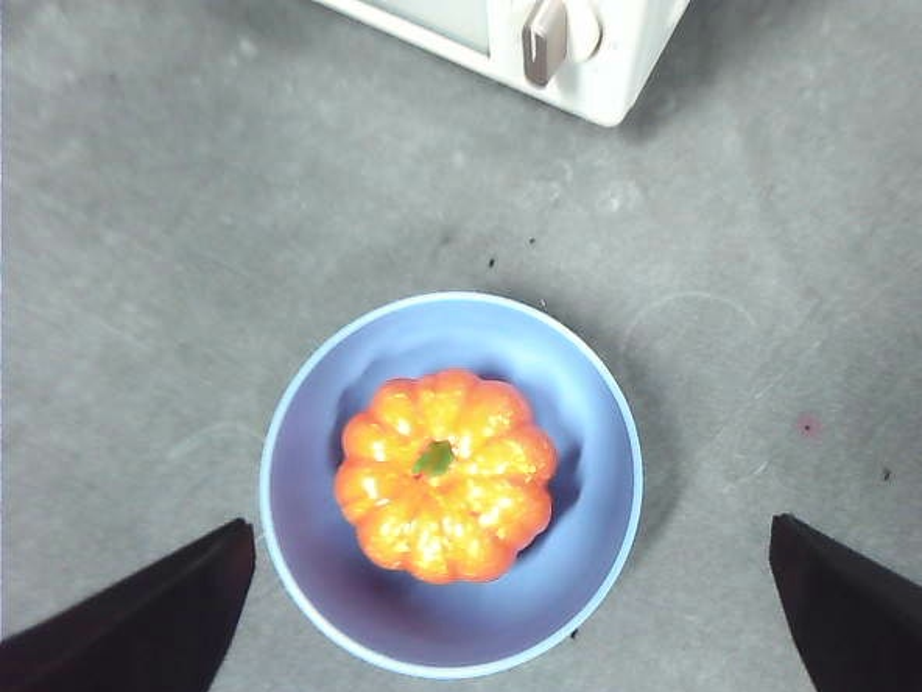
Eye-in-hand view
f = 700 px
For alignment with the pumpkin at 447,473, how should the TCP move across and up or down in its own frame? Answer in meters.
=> Left 0.023 m, down 0.051 m
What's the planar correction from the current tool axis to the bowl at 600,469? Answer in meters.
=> Right 0.035 m, down 0.064 m
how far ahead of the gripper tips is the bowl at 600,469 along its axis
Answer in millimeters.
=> 141 mm
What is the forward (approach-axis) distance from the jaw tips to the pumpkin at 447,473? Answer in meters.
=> 0.114 m
